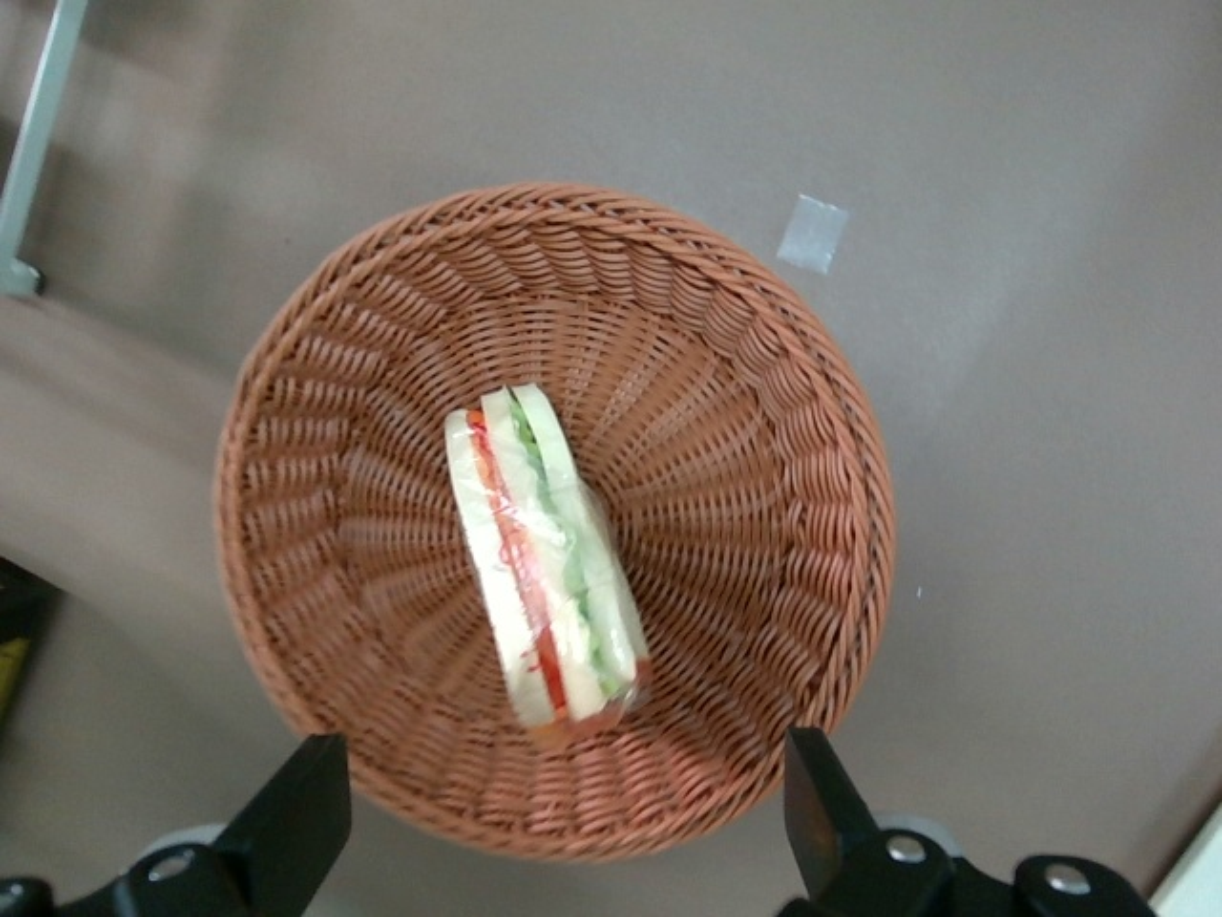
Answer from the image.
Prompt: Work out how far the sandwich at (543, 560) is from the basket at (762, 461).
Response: 12.5 cm

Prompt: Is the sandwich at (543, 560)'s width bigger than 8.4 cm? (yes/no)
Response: No

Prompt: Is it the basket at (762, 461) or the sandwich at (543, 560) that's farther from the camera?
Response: The basket

